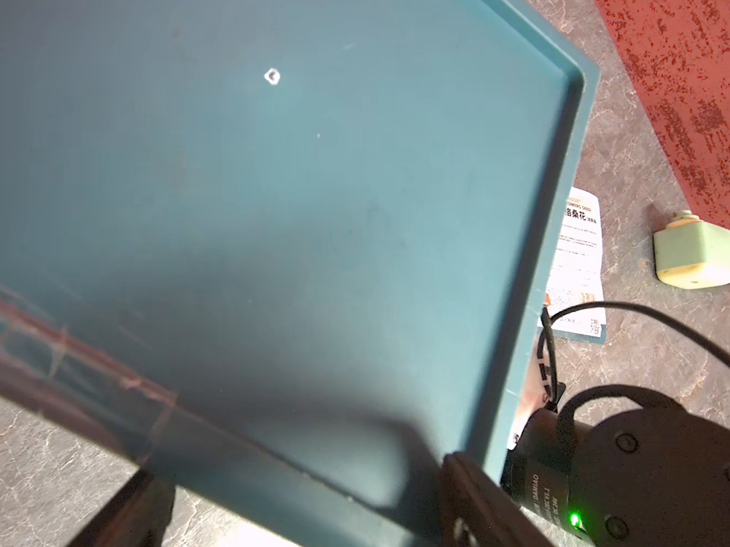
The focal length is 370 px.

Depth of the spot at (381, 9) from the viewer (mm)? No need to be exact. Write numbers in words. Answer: one hundred thirty-two millimetres
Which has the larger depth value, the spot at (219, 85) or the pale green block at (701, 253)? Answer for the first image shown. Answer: the pale green block at (701, 253)
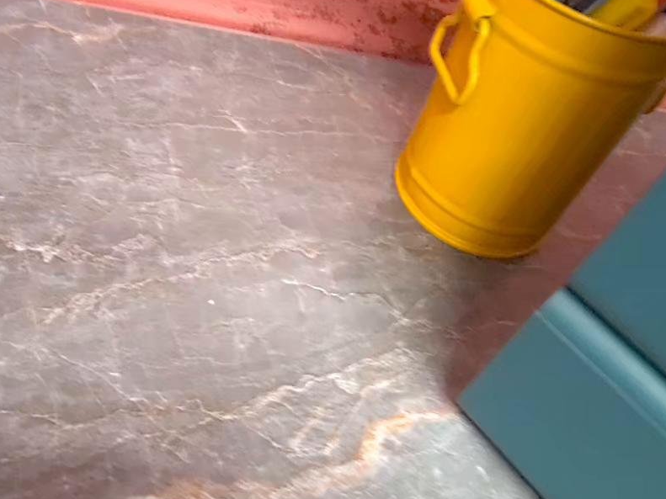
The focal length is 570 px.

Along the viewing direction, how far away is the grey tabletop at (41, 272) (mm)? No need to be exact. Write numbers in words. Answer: two hundred thirty-six millimetres
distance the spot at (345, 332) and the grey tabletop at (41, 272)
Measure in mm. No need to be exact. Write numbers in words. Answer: one hundred forty millimetres
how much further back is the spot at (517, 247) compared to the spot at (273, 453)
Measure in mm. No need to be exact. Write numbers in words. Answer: one hundred eight millimetres
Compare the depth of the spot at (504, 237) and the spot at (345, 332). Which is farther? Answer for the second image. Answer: the spot at (504, 237)
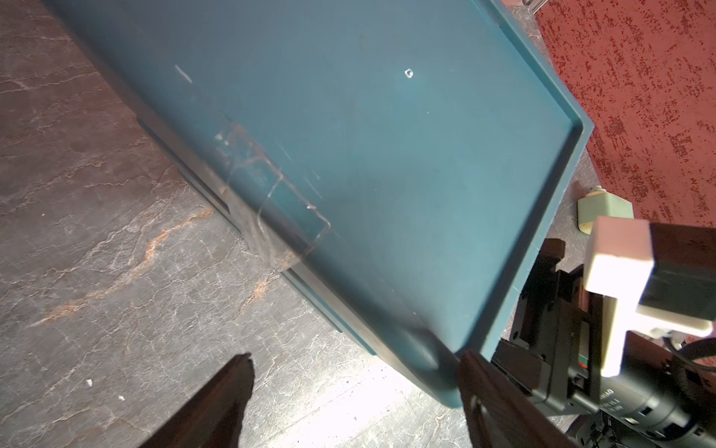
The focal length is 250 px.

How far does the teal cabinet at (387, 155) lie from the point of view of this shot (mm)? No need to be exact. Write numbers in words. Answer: one hundred ten millimetres
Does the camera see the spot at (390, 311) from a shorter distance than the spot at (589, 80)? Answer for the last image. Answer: yes
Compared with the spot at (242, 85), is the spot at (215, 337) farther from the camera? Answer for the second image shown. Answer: no
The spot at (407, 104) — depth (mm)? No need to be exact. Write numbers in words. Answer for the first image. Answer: one hundred twenty-nine millimetres
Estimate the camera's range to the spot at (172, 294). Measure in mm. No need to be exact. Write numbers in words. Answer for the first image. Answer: eighty-three millimetres
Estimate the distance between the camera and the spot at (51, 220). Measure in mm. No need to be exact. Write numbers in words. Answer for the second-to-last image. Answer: two hundred fifty-six millimetres
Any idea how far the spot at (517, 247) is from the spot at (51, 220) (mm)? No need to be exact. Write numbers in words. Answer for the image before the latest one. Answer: two hundred thirty-eight millimetres
